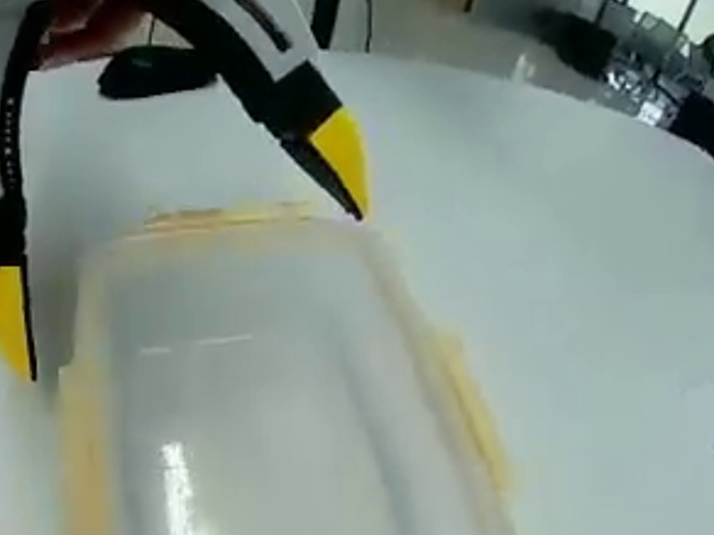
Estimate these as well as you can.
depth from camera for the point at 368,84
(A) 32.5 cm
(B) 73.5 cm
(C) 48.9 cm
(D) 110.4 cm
C

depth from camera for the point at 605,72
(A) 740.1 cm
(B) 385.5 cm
B

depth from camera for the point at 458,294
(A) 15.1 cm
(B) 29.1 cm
B

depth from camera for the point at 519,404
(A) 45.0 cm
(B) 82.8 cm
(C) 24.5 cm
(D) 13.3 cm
C

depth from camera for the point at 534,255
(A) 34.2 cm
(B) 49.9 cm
A

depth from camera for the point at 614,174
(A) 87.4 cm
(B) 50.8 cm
B

